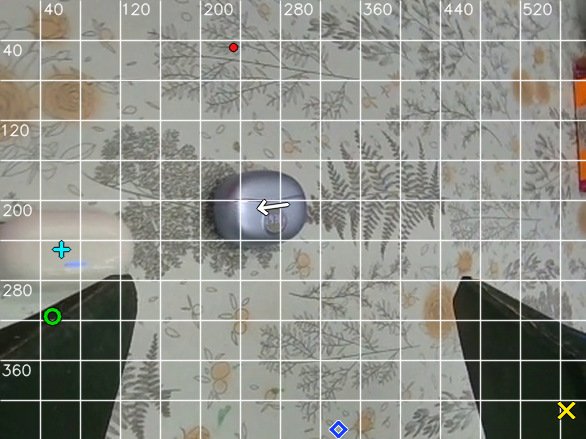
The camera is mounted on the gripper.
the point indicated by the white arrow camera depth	336 mm
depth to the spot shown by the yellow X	90 mm
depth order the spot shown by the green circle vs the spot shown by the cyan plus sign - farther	The spot shown by the cyan plus sign
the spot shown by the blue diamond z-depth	395 mm
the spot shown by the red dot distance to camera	365 mm
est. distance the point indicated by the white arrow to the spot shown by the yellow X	258 mm
